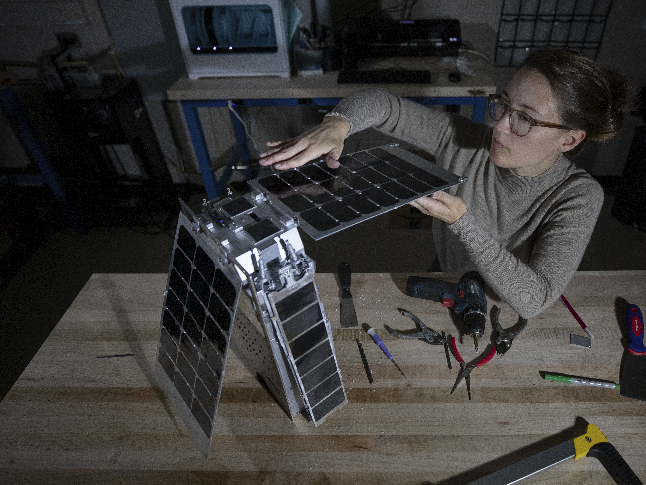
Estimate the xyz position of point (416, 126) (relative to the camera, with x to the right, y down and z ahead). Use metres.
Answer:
(0.33, -0.41, 1.38)

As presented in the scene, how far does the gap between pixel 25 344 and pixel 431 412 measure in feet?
7.27

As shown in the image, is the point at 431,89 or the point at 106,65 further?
the point at 106,65

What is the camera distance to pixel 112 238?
2856mm

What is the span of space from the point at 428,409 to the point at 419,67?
6.37 ft

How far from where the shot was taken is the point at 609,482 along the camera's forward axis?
2.41 ft

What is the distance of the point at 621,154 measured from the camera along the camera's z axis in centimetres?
274

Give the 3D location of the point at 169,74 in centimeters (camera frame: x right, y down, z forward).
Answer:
(-101, -111, 267)

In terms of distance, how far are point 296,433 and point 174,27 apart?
2569mm

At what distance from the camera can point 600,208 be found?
1063mm

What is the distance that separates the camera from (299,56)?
2.30 m

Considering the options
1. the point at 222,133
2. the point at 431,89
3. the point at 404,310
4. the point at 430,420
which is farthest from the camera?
the point at 222,133

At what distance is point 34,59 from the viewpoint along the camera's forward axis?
2.66m

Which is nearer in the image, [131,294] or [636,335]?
[636,335]

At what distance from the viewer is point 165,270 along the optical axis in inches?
101

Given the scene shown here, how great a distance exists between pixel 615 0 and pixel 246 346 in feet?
9.17

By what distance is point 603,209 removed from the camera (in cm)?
274

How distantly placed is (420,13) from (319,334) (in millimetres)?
2315

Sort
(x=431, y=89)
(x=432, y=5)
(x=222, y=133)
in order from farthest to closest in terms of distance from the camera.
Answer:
1. (x=222, y=133)
2. (x=432, y=5)
3. (x=431, y=89)

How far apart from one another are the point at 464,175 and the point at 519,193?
22 centimetres

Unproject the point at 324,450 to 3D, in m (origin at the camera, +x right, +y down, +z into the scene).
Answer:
(0.00, 0.43, 0.82)

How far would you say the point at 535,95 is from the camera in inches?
37.3

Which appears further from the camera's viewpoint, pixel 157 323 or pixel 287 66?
pixel 287 66
